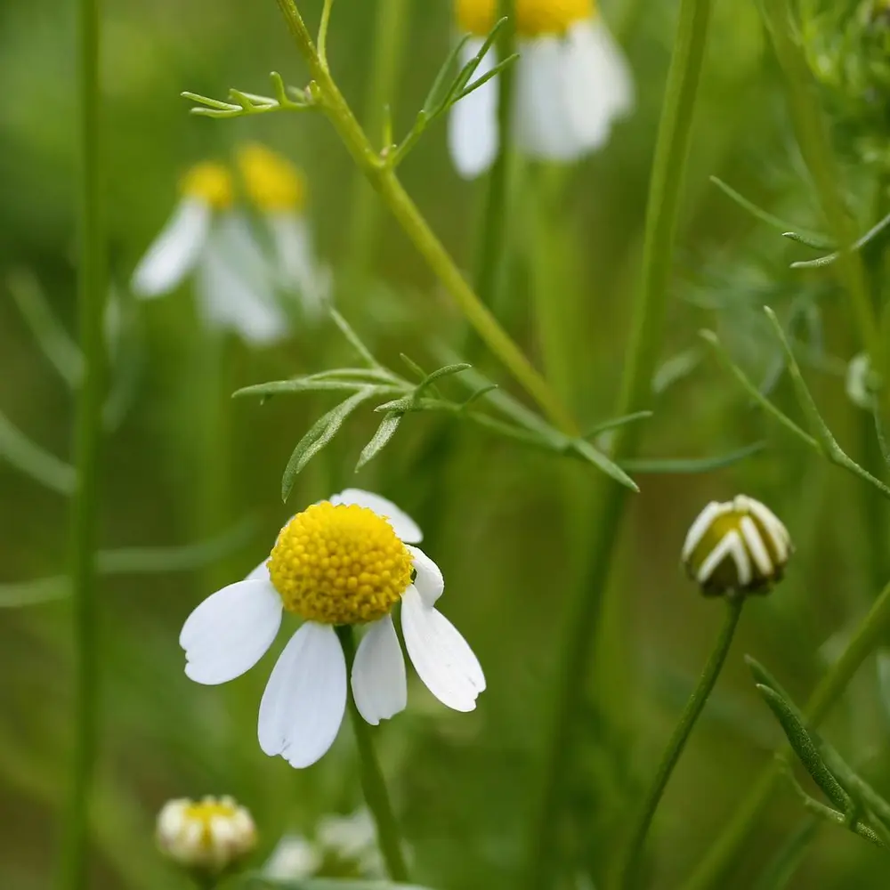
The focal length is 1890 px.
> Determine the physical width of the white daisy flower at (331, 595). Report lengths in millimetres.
Probably around 15 millimetres.
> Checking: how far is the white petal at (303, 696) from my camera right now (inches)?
Estimated at 4.1 inches.
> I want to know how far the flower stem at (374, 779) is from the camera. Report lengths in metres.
0.108 metres.
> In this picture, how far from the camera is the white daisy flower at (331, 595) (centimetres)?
Roughly 10.5 centimetres from the viewpoint.
